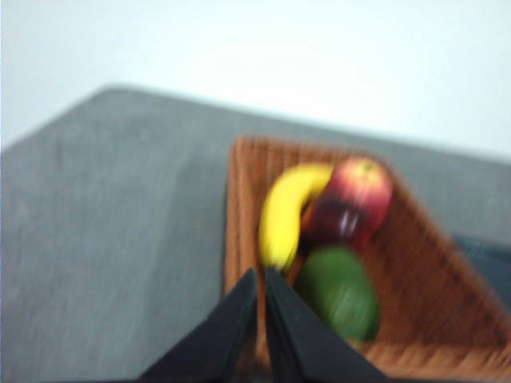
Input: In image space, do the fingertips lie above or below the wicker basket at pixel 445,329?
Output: The fingertips appear above the wicker basket at pixel 445,329 in the picture.
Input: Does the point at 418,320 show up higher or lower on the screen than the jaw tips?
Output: In the image, the point at 418,320 appears lower than the jaw tips.
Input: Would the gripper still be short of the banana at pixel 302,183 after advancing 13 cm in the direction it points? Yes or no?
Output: Yes.
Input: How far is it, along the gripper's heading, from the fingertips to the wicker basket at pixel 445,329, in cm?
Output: 11.7 cm more.
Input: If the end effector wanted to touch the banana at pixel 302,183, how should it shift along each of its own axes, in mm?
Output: Move the gripper 43 mm right, 57 mm down and 265 mm forward.
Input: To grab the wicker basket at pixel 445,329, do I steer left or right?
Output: It's right for the wicker basket at pixel 445,329.
